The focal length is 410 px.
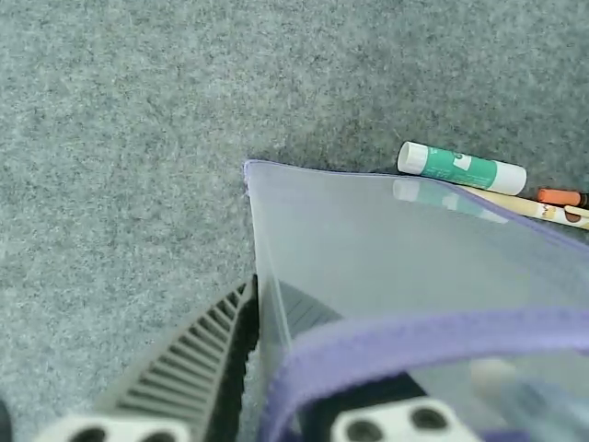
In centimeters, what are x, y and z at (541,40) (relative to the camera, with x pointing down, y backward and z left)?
(-12.6, -29.1, -17.4)

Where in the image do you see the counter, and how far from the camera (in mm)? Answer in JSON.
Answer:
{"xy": [110, 110], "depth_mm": 263}

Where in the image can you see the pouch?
[397,250]

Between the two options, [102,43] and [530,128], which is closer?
[102,43]

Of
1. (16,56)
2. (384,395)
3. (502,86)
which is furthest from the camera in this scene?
(502,86)

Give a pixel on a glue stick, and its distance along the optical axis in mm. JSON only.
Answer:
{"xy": [460, 167], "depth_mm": 269}

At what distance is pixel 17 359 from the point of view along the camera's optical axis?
0.258 meters

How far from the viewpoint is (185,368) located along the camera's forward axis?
0.296 ft

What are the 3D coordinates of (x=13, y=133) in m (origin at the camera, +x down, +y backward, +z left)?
(-0.054, -0.257, 0.172)

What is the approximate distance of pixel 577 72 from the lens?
294 millimetres

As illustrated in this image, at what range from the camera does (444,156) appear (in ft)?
0.879

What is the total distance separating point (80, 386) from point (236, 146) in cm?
18.0

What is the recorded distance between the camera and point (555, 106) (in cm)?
29.3

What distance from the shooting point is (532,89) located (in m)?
0.291

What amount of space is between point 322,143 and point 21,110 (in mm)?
189

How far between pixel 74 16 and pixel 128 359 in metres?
0.218

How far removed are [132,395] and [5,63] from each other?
26.3cm

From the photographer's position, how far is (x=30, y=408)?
0.849ft

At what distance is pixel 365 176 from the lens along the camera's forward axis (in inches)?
11.14

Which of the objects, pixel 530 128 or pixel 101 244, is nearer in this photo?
pixel 101 244
